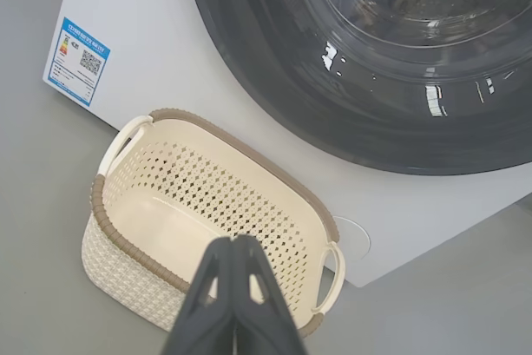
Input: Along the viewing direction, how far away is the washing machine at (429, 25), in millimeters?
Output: 408 millimeters or so.
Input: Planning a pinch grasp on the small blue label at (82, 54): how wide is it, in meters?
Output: I'd say 0.066 meters.
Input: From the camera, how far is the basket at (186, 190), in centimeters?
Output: 56.8 centimeters, roughly.
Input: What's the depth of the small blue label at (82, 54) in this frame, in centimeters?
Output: Depth: 51.0 centimeters.
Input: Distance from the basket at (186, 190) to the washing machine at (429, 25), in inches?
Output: I get 13.6 inches.
